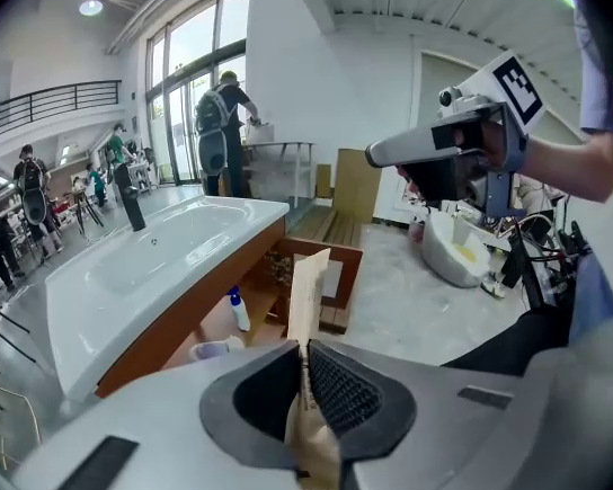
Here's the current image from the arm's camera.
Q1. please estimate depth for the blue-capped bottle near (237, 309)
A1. 0.46 meters

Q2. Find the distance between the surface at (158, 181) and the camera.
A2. 3.67 meters

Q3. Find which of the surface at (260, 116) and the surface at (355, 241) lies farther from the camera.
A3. The surface at (260, 116)

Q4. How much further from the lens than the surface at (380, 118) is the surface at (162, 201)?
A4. 0.69 meters

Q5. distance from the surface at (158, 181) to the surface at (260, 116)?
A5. 3.72 meters

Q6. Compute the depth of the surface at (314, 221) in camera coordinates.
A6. 1.90 meters

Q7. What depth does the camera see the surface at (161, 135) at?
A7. 3.06 meters

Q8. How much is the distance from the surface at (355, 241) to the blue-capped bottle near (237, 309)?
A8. 1.50 meters

